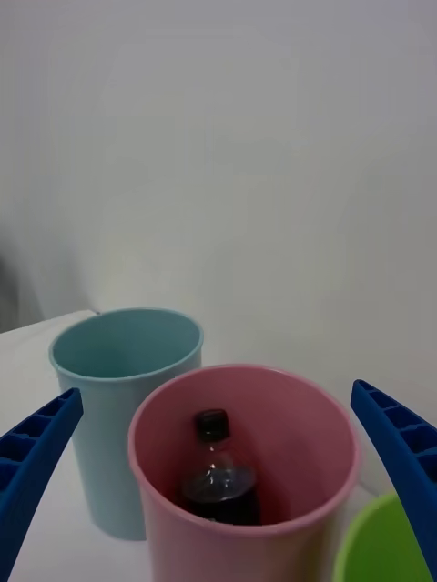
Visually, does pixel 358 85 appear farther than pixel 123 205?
No

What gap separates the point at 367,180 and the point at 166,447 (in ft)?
1.09

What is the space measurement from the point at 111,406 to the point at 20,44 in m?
1.03

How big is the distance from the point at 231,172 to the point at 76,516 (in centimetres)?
48.9

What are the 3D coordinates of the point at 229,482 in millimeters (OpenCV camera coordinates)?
(13, 165, 310)

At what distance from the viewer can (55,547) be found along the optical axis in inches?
15.51

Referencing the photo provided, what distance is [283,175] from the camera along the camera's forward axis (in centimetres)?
44.7

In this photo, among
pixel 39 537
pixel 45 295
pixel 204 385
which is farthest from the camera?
pixel 45 295

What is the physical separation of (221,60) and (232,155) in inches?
4.84

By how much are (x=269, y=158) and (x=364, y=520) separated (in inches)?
15.60

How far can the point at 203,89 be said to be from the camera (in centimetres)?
50.8

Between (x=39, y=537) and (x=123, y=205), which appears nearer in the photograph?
(x=39, y=537)

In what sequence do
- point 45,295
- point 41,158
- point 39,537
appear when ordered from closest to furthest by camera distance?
point 39,537, point 41,158, point 45,295

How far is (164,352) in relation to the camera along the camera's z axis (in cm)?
46.7

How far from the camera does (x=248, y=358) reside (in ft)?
1.94

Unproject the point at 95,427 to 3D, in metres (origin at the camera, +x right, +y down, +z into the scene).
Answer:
(-0.115, 0.130, 0.344)

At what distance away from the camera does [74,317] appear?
96.9 centimetres

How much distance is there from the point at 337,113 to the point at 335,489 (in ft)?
1.18

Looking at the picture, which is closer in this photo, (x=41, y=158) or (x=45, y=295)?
(x=41, y=158)

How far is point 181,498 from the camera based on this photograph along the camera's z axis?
320mm

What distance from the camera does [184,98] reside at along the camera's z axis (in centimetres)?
54.0

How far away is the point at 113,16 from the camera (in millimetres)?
618

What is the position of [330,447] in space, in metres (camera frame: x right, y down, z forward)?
(0.092, 0.122, 0.281)
